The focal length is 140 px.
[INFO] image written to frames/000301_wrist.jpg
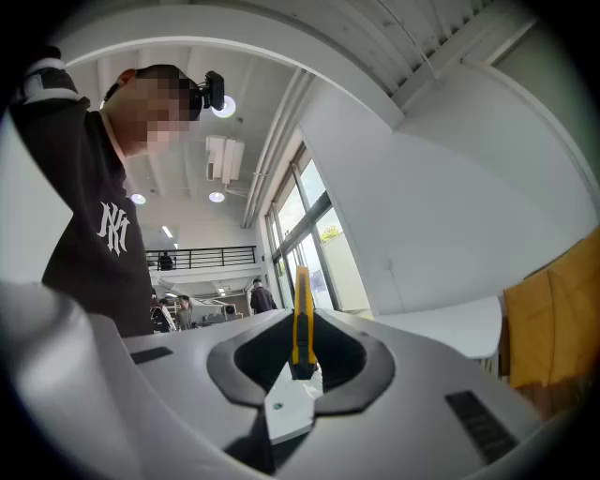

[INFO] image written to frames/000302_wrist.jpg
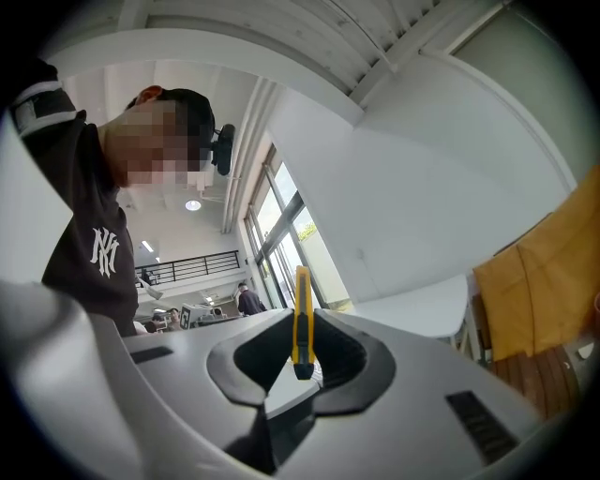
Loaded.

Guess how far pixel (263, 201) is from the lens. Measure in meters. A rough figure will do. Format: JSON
{"result_m": 4.7}

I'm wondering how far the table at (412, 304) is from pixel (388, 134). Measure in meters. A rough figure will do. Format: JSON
{"result_m": 1.5}

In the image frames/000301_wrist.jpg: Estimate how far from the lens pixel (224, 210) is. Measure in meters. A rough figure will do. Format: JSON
{"result_m": 6.7}

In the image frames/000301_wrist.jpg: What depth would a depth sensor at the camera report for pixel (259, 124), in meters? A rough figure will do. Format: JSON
{"result_m": 3.6}

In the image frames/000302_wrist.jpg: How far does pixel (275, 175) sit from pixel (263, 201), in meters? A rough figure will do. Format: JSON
{"result_m": 1.1}

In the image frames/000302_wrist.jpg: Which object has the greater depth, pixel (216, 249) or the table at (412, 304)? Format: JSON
{"result": "pixel (216, 249)"}

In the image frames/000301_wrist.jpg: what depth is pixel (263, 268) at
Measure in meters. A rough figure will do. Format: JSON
{"result_m": 5.6}

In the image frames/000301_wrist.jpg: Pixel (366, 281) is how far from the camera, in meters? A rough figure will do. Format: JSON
{"result_m": 1.6}

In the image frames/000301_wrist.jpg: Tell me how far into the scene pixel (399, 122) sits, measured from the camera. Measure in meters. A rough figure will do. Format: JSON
{"result_m": 1.1}

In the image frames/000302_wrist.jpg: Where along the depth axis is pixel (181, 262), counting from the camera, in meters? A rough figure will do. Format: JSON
{"result_m": 5.0}

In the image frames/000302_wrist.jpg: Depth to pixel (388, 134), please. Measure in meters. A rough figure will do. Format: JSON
{"result_m": 1.0}

